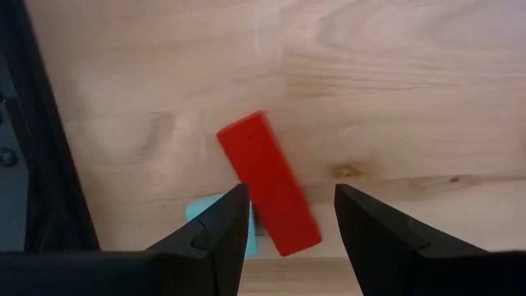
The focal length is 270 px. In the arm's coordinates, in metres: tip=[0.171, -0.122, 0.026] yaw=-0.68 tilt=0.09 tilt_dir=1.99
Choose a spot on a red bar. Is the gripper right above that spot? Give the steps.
Red bar: pixel (267, 182)
Going straight down, the gripper lands at: (289, 173)
Error right in the picture ~ -0.011 m
Error up in the picture ~ -0.006 m
Picture right, in the arm's axes = (cos(yaw), sin(yaw)) = (cos(-0.68), sin(-0.68)) = (0.778, -0.629)
Picture up, in the arm's axes = (-sin(yaw), cos(yaw)) = (0.629, 0.778)
Move = error right * picture right + error up * picture up = -0.011 * (0.778, -0.629) + (-0.006) * (0.629, 0.778) = (-0.012, 0.002) m
New position = tip + move = (0.171, -0.122) + (-0.012, 0.002) = (0.159, -0.120) m
Length of the move = sqrt((-0.012)**2 + 0.002**2) = 0.012 m
Lined up (within 0.02 m)? 0.012 < 0.02, so yes
